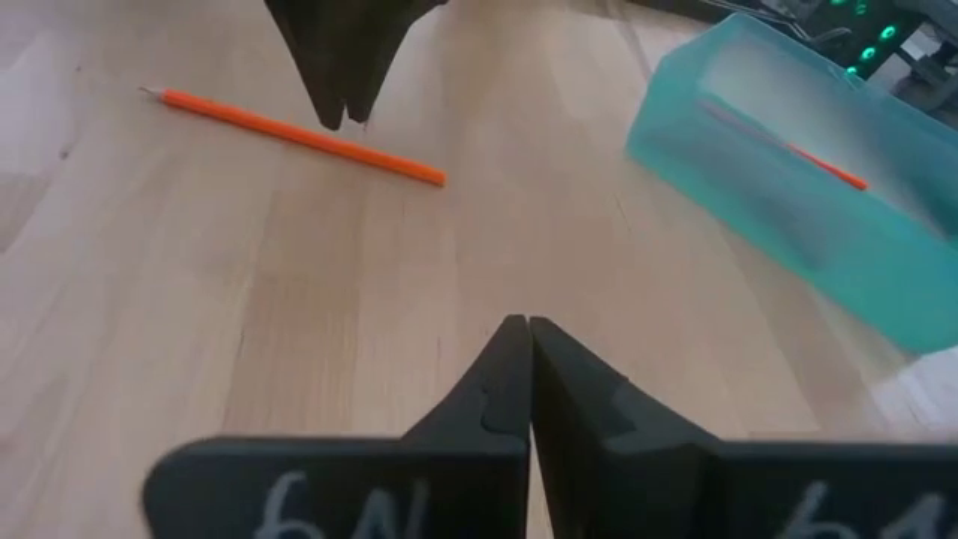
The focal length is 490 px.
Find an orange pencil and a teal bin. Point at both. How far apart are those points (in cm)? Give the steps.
Orange pencil: pixel (174, 98), depth ≈ 27.2 cm
Teal bin: pixel (734, 120), depth ≈ 30.5 cm
Offset across the image ≈ 33.3 cm
Depth offset = 30.5 - 27.2 = 3.3 cm
Total distance = sqrt(offset across the image^2 + depth offset^2) = sqrt(33.3^2 + 3.3^2) = 33.5 cm
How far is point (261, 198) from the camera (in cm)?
24.9
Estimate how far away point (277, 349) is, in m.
0.202
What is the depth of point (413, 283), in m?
0.241
